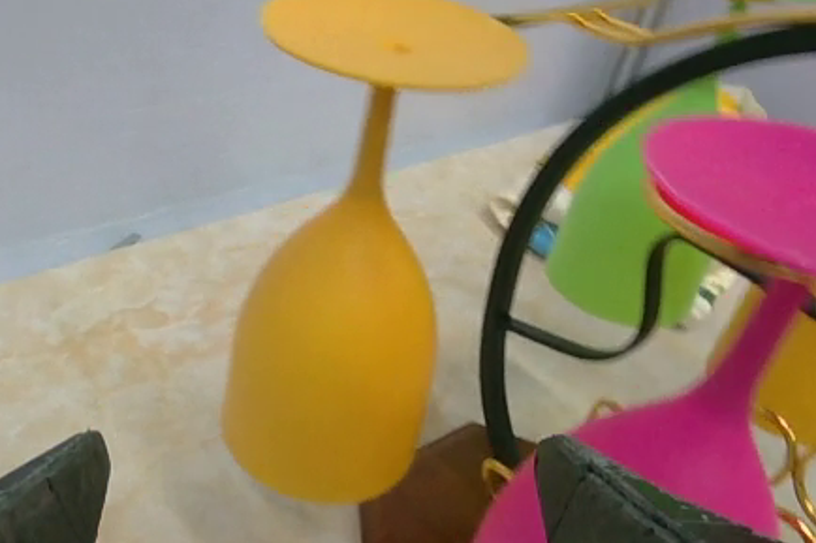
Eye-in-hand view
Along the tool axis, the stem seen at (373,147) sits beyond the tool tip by 12.0 centimetres.
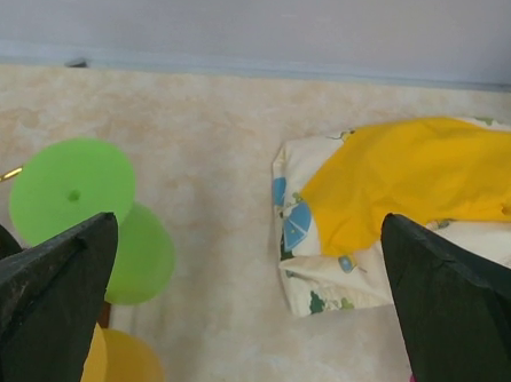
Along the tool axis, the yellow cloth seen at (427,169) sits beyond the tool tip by 22.5 centimetres.
